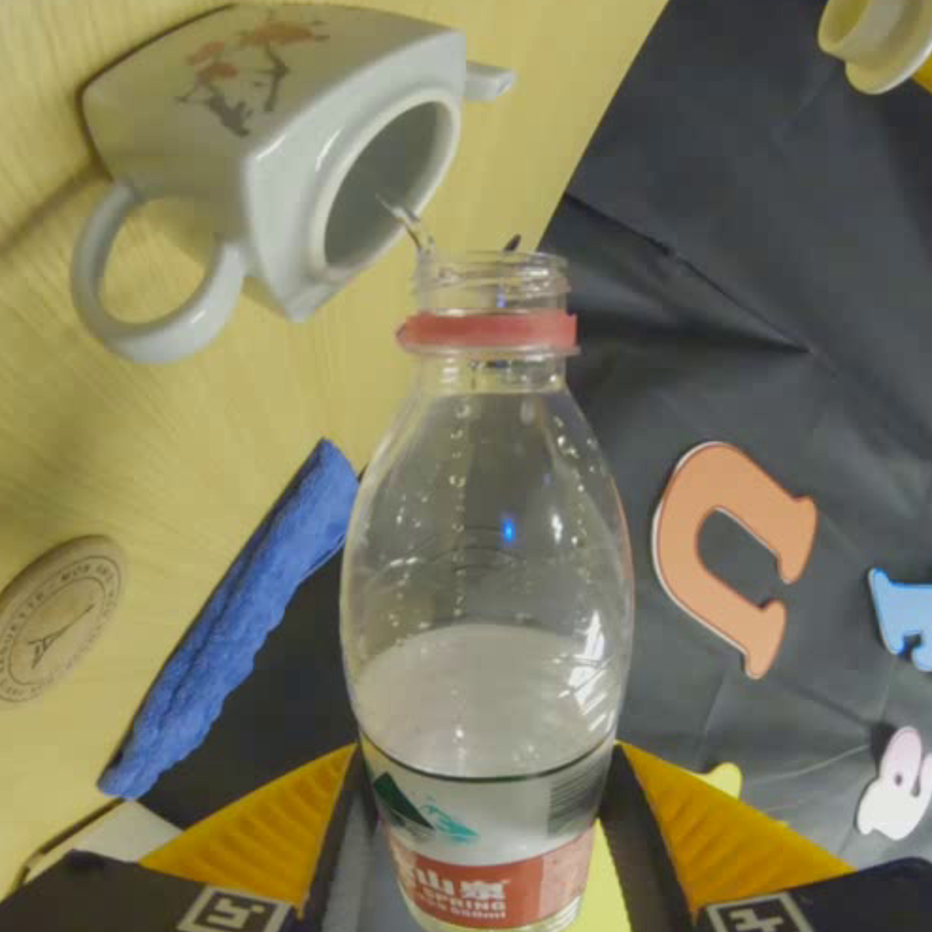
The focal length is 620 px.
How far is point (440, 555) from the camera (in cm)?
9.7
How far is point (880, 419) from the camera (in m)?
0.703
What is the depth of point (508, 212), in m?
0.468
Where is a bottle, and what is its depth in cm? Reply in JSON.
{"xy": [483, 608], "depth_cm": 9.7}
